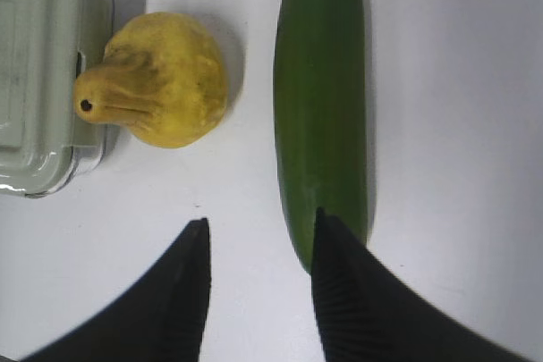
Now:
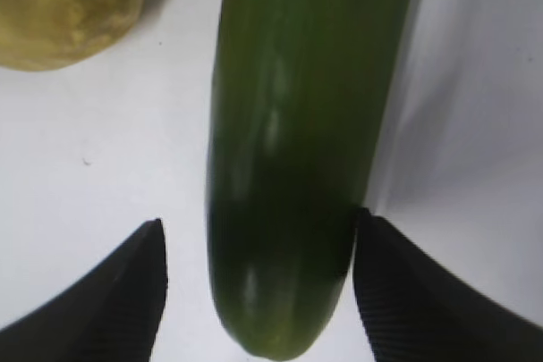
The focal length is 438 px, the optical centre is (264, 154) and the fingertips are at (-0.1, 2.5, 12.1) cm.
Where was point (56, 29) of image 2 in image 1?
[195, 120]
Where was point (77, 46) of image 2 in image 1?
[201, 129]
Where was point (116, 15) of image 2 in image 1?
[219, 110]
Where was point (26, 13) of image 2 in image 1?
[183, 113]
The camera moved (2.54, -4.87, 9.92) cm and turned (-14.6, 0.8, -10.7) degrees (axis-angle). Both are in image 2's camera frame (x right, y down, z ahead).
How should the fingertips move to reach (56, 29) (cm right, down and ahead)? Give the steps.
Match in image 1: (195, 120)
Lens distortion: small
Corrected for the turn = (195, 120) rotated by (14.6, -0.8, 10.7) degrees = (203, -11)
Disparity in x = 203 − 56 = 147 px
Pixels from centre = 203 − 264 = -61 px
Depth = (focal length × move right − pixels from centre × move ahead) / disparity = (438 × 2.54 − (-61) × 9.92) / 147 = (1112.52 − (-605.12)) / 147 = 1717.64 / 147 = 11.7 cm
Right of the camera = (x − centre x) × depth / focal length = (56 − 264) × 11.7 / 438 = -5.6 cm
Down from the camera = (y − centre y) × depth / focal length = (29 − 154) × 11.7 / 438 = -3.3 cm
From the fingertips = (right, down, depth) − fingertips = (-5.6, -3.3, 11.7) − (-0.1, 2.5, 12.1) = (-5.5, -5.8, -0.4) cm
If I closed now, would that point be between the fingertips? no
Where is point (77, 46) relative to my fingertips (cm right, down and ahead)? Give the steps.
Match in image 1: (201, 129)
Lens distortion: small
Corrected for the turn = (201, 129) rotated by (14.6, -0.8, 10.7) degrees = (208, 0)
Disparity in x = 208 − 77 = 131 px
Pixels from centre = 208 − 264 = -56 px
Depth = (focal length × move right − pixels from centre × move ahead) / disparity = (438 × 2.54 − (-56) × 9.92) / 131 = (1112.52 − (-555.52)) / 131 = 1668.04 / 131 = 12.7 cm
Right of the camera = (x − centre x) × depth / focal length = (77 − 264) × 12.7 / 438 = -5.4 cm
Down from the camera = (y − centre y) × depth / focal length = (46 − 154) × 12.7 / 438 = -3.1 cm
From the fingertips = (right, down, depth) − fingertips = (-5.4, -3.1, 12.7) − (-0.1, 2.5, 12.1) = (-5.3, -5.6, 0.6) cm
If I closed now, would that point be between the fingertips? no
